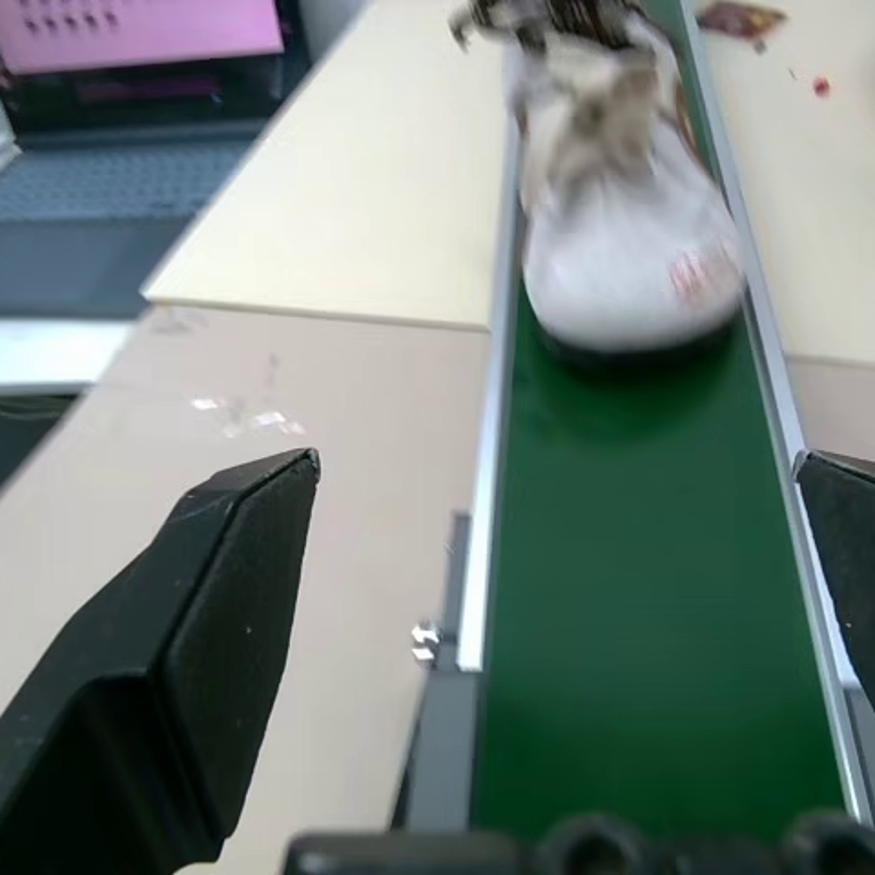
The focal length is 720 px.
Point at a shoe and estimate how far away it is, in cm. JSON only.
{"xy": [633, 268], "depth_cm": 19.8}
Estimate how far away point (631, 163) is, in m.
0.199
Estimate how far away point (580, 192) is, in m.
0.203
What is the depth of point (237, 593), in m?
0.073
